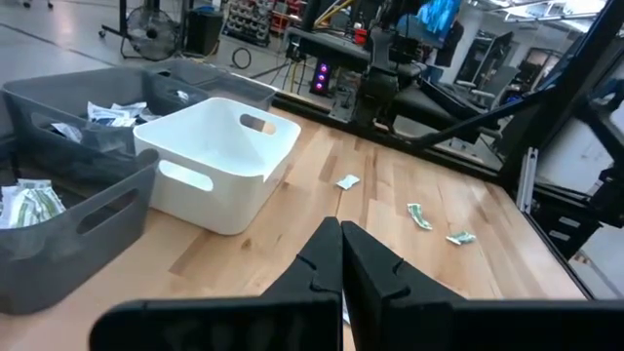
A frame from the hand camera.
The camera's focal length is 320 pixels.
**Range to point (464,226) in mm? Leave out the unit.**
516

**Which of the two, point (158,188) or point (119,269), is further from the camera?**
point (158,188)

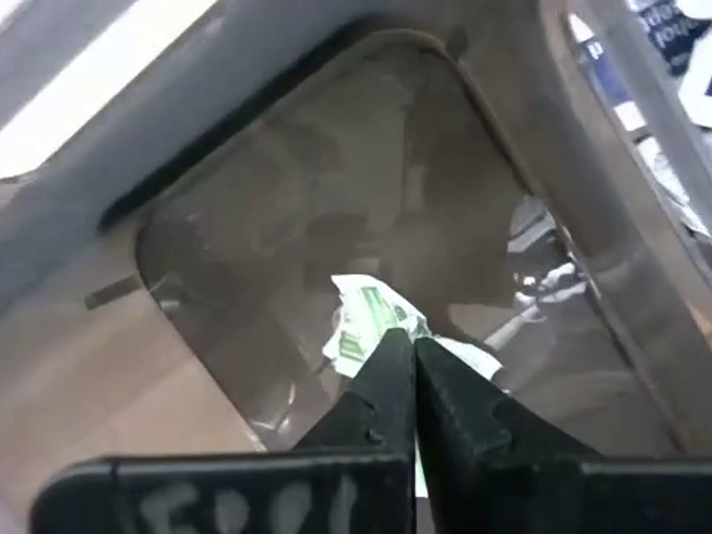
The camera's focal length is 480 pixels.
**Range to point (195,377) in mm? Leave out the unit.**
169

**Which of the two, point (218,171) or point (551,433), is further from the camera?**
point (218,171)

